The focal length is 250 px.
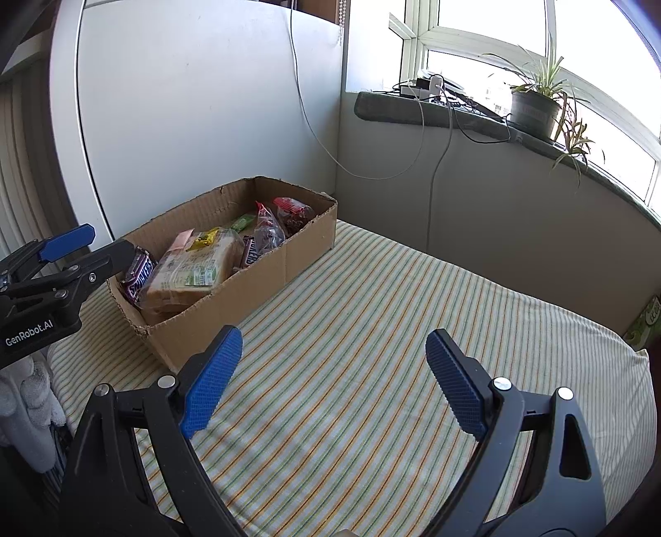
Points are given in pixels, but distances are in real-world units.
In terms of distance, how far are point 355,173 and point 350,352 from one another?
1.914 feet

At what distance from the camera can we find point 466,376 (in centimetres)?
7.1

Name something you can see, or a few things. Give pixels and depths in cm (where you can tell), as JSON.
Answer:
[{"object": "potted plant", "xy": [535, 108]}, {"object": "windowsill", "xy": [475, 118], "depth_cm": 44.4}, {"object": "cardboard box", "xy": [265, 269], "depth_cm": 22.0}, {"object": "striped cloth", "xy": [413, 310], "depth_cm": 25.2}]

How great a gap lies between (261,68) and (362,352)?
0.478 meters

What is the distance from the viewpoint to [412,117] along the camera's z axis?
20.72 inches

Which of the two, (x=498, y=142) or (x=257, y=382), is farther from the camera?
(x=498, y=142)

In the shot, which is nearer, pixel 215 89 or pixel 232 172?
pixel 215 89

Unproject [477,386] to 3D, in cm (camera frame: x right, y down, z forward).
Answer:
(4.7, 4.0, 6.5)

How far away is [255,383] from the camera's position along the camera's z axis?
18.1cm

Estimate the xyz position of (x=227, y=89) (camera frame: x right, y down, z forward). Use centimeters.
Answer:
(-17.1, -27.8, 32.1)

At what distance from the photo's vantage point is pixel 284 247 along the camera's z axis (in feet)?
0.755

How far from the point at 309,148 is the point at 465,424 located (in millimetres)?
618

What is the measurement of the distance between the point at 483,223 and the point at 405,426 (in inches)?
21.89

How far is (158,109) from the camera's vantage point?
9.42 inches

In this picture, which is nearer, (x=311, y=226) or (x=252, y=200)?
(x=311, y=226)

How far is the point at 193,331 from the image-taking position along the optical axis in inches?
6.77

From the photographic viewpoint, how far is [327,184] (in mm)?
724

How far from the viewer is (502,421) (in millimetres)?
48
